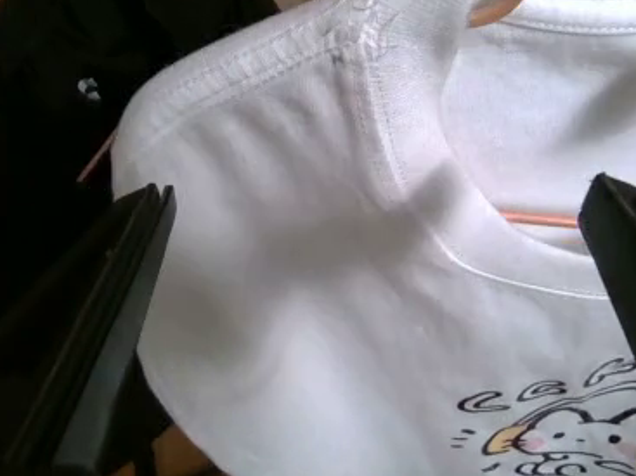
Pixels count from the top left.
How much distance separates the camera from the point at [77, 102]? 41.9 centimetres
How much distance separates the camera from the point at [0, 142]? 38.0 centimetres
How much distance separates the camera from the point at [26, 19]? 37.5 centimetres
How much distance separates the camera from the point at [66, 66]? 40.8 centimetres
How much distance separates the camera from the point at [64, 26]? 39.9 centimetres
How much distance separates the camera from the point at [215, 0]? 46.5 centimetres
